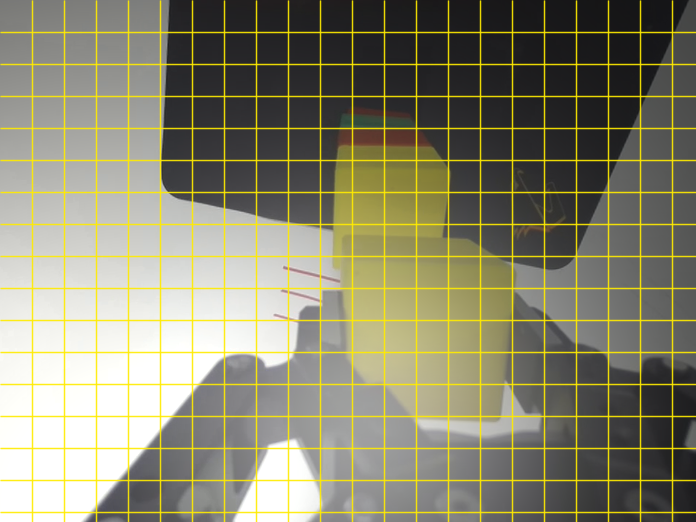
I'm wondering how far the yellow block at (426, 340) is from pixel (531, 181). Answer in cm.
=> 32 centimeters
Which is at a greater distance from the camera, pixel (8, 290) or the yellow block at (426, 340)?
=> Pixel (8, 290)
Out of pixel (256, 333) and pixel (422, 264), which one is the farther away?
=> Pixel (256, 333)
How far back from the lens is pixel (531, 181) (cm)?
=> 44 centimeters
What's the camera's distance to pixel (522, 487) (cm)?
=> 9 centimeters
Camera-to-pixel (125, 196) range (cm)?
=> 45 centimeters
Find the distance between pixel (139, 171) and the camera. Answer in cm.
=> 44 centimeters
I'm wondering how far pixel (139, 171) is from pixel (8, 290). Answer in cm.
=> 19 centimeters
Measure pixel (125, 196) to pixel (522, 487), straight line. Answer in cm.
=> 43 centimeters
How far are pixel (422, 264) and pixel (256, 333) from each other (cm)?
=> 37 centimeters
